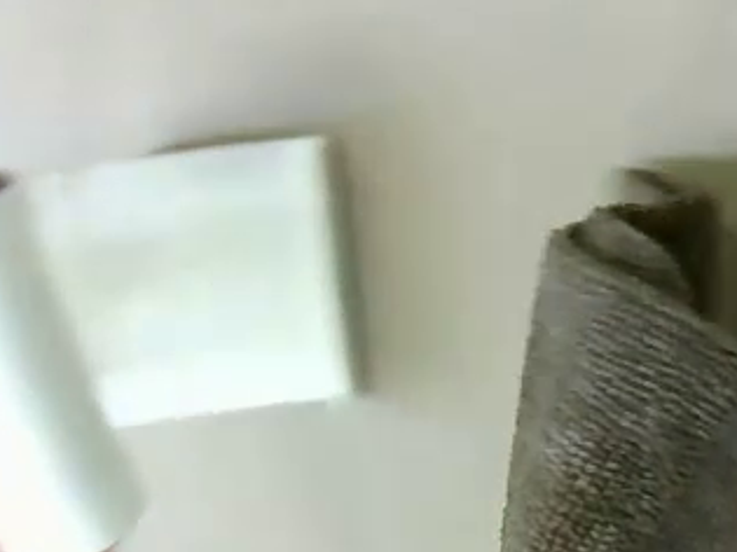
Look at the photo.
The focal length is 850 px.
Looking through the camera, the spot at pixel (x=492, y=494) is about 309 mm away.
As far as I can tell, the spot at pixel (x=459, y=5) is 269 mm from the camera.
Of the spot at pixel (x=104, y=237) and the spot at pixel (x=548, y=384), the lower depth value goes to the spot at pixel (x=548, y=384).
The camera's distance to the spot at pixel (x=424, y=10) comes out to 281 mm.
